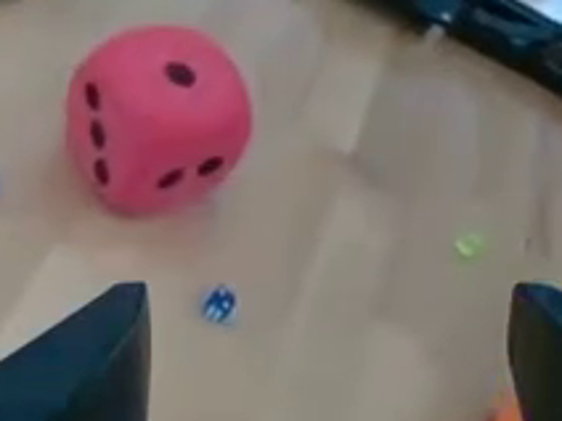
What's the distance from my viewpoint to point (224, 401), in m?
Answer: ~0.474 m
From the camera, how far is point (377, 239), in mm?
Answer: ~588 mm
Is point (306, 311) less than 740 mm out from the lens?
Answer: Yes
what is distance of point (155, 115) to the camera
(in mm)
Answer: ~462 mm
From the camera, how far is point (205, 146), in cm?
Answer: ~47.6 cm
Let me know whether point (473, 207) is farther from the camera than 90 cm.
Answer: No
